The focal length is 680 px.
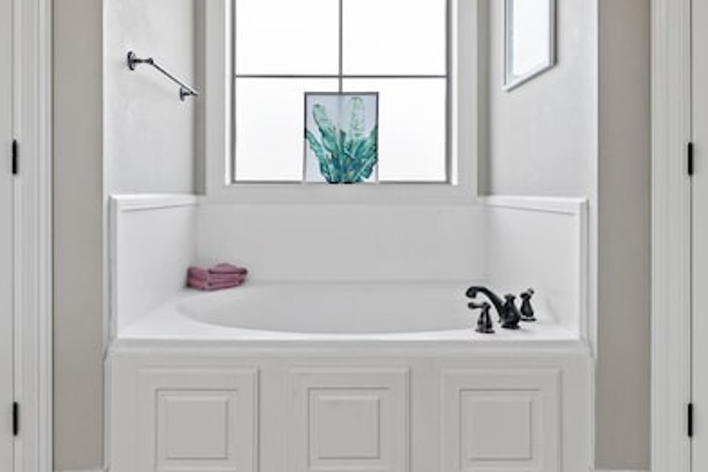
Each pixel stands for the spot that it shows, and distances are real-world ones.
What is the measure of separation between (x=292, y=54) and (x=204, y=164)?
2.34 feet

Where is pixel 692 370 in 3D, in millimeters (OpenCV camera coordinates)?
(943, 371, 1963)

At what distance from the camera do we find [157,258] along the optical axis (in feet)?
8.13

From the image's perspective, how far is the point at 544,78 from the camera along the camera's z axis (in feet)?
7.88

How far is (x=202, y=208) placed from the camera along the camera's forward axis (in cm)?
310

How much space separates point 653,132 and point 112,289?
1.64m

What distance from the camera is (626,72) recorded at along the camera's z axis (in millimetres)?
1967

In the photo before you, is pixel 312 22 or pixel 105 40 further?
pixel 312 22

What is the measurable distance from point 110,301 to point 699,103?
5.82 feet

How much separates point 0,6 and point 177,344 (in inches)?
41.9

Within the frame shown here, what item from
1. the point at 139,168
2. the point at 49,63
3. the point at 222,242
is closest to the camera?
the point at 49,63

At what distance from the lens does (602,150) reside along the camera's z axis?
1970 millimetres

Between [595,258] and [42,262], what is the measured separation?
1.59 meters

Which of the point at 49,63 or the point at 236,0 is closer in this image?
the point at 49,63

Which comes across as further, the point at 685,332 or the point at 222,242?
the point at 222,242

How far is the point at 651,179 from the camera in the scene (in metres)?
1.97

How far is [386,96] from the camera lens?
331 centimetres

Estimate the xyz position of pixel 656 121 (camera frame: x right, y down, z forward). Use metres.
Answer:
(0.86, -0.33, 1.95)

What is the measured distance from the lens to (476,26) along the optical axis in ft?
10.3

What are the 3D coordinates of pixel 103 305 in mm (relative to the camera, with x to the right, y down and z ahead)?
(-732, 201, 1955)

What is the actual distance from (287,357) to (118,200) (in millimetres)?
692

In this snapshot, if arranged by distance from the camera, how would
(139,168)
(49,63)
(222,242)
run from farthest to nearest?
1. (222,242)
2. (139,168)
3. (49,63)

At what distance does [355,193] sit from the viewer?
10.4 ft
